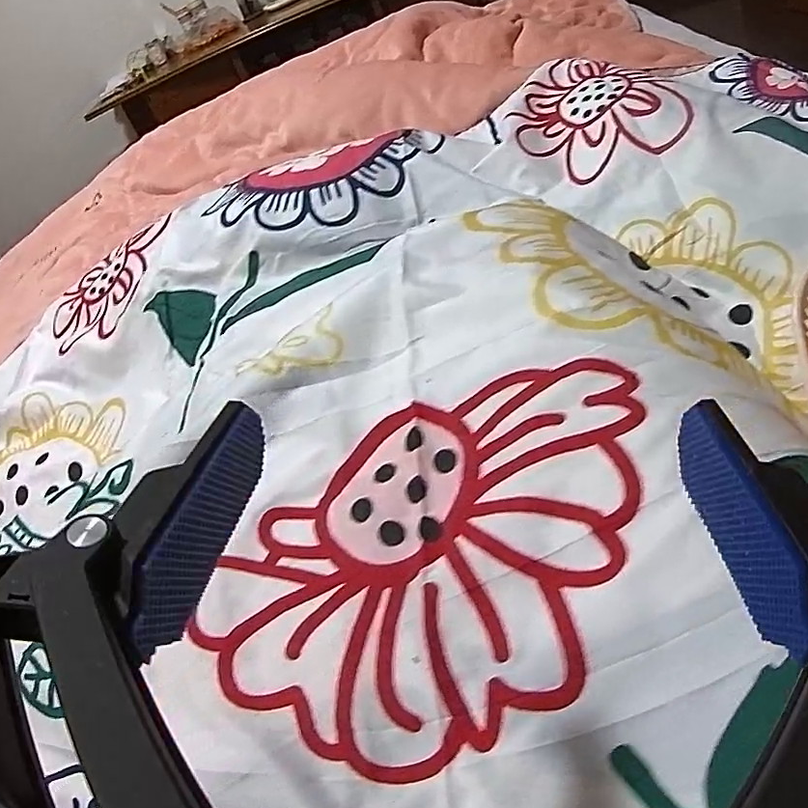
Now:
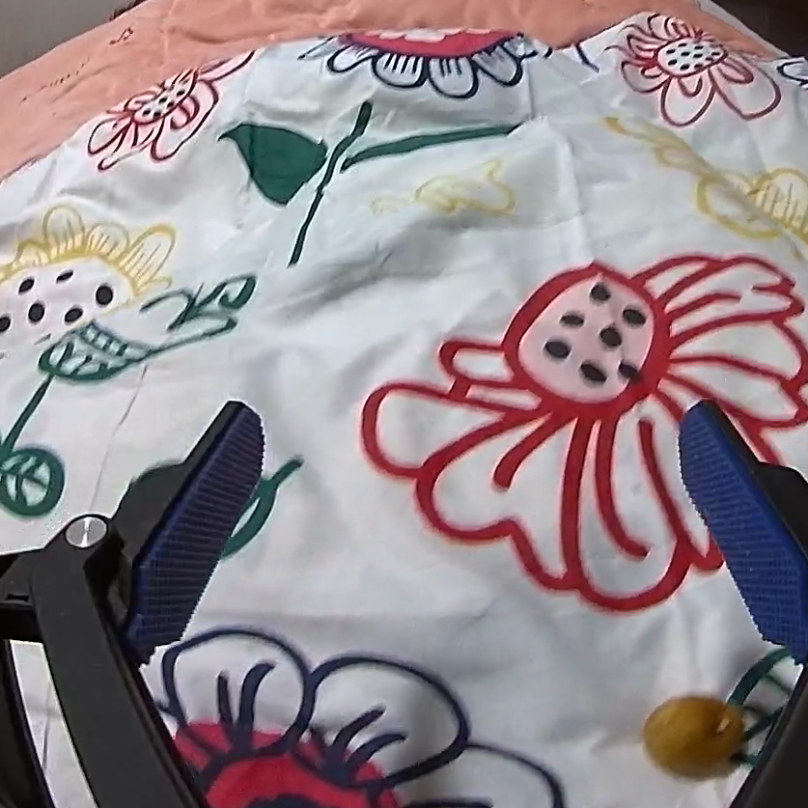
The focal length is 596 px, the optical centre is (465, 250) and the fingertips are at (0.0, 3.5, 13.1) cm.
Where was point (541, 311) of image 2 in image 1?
[359, 466]
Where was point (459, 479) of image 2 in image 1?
[256, 648]
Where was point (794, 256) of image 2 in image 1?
[660, 335]
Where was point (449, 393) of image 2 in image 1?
[262, 564]
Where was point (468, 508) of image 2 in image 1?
[260, 676]
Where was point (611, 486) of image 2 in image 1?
[392, 657]
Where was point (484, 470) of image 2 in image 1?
[279, 640]
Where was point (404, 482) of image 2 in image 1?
[213, 651]
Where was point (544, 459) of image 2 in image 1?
[333, 628]
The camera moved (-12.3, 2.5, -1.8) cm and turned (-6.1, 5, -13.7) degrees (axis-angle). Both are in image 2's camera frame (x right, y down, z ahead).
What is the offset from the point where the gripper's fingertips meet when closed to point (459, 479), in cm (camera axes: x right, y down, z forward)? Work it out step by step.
Match in image 1: (256, 648)
Lens distortion: too large to triangulate
Estimated depth ≈ 20.1 cm
Right of the camera ≈ -0.2 cm
Down from the camera ≈ 8.2 cm
From the fingertips = (right, down, depth) - fingertips = (-0.2, 8.2, 20.1) - (0.0, 3.5, 13.1) = (-0.2, 4.7, 7.0) cm
Would closing now pinch that exact spot? no
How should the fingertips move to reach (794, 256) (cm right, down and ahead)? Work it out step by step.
Match in image 1: (660, 335)
Lens distortion: too large to triangulate
Estimated depth ≈ 28.6 cm
Right of the camera ≈ 17.8 cm
Down from the camera ≈ 0.3 cm
From the fingertips = (right, down, depth) - fingertips = (17.8, 0.3, 28.6) - (0.0, 3.5, 13.1) = (17.8, -3.2, 15.5) cm
Would closing now pinch that exact spot? no
